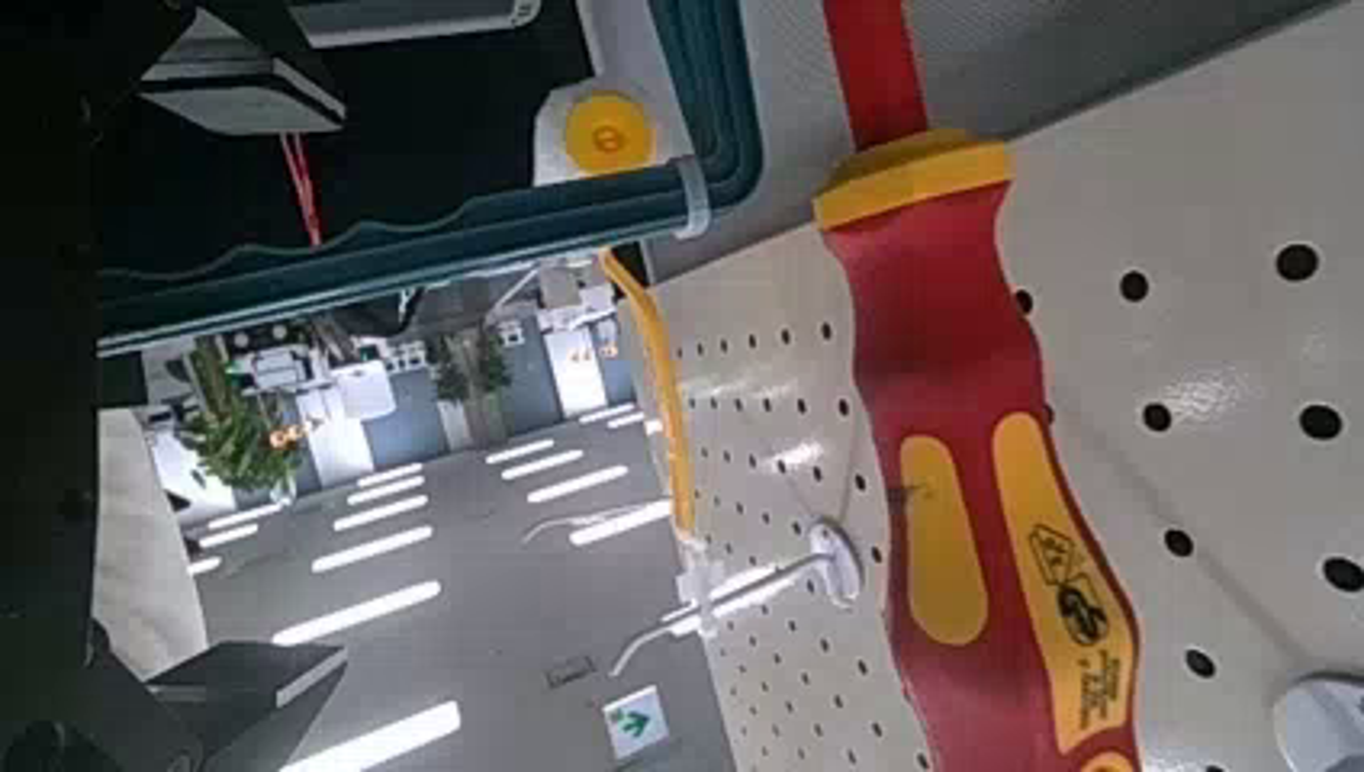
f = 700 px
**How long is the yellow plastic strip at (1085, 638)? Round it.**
Roughly 4 cm

